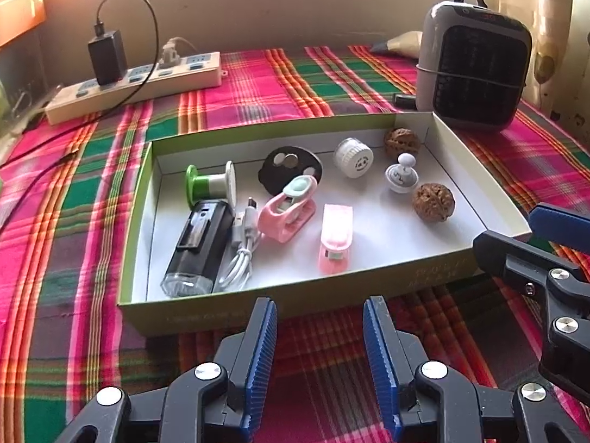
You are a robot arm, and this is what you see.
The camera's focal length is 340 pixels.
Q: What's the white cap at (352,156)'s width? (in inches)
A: I'd put it at 1.2 inches.
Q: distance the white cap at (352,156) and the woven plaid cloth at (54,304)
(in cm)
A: It's about 23.6 centimeters.
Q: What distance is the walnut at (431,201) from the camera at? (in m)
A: Close to 0.216 meters.
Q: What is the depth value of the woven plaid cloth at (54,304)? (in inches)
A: About 6.6 inches from the camera.
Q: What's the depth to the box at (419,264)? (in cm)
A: The depth is 16.6 centimeters.
